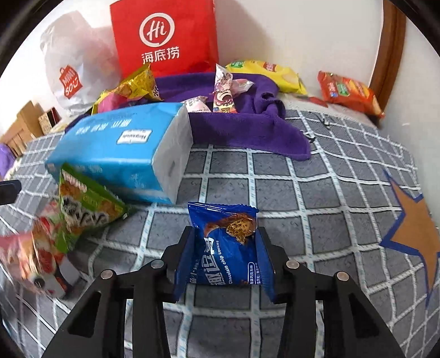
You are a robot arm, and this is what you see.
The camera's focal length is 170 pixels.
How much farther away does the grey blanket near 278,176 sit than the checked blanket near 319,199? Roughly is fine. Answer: Depth difference is 22 mm.
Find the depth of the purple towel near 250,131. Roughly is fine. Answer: Estimated at 174 mm.
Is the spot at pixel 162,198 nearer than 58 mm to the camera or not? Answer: No
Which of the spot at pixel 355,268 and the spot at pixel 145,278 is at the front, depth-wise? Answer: Looks like the spot at pixel 145,278.
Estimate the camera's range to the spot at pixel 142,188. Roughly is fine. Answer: That's 123 mm.
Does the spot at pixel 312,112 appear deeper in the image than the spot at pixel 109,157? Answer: Yes
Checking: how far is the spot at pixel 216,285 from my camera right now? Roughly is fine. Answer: Somewhere near 99 mm.
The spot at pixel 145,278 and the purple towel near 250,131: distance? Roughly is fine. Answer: That's roughly 158 mm.
